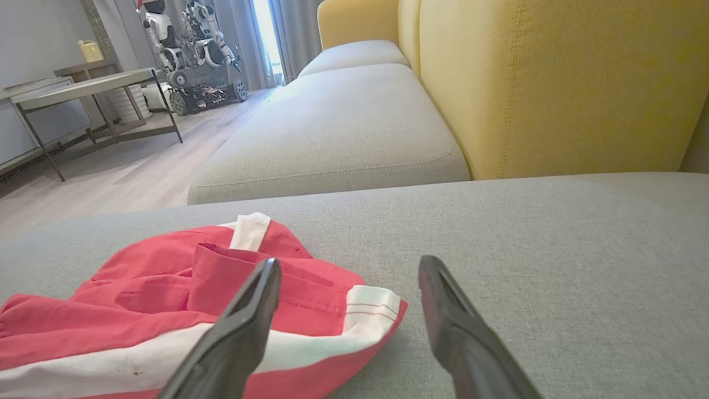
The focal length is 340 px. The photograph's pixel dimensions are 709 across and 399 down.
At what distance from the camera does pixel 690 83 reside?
0.49m

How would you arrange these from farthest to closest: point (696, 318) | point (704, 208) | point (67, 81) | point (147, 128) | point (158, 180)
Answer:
point (147, 128) → point (67, 81) → point (158, 180) → point (704, 208) → point (696, 318)

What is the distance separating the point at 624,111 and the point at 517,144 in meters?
0.14

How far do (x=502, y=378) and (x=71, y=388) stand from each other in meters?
0.25

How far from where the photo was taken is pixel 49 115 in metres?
2.27

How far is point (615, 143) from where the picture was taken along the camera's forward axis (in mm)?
530

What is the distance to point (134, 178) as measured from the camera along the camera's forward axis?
5.984 ft

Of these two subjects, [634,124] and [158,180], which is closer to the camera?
[634,124]

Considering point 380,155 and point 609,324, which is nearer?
point 609,324

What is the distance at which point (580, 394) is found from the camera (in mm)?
180

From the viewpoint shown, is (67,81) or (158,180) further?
(67,81)

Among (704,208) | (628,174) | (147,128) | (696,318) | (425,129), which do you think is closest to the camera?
(696,318)

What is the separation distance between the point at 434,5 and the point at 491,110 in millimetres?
677

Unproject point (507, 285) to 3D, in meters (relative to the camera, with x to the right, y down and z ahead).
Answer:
(0.117, 0.065, 0.258)

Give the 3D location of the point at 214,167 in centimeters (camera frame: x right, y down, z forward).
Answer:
(-28.5, -6.5, 70.2)

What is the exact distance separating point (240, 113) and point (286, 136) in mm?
2383

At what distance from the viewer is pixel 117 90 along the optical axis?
293.3 centimetres

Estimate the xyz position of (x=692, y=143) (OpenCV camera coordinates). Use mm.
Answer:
(526, -89, 539)

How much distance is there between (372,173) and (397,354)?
0.44m

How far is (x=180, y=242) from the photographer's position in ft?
1.02

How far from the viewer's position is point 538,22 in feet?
1.57

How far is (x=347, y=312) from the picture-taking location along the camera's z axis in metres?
0.21

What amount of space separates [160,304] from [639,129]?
0.66 metres
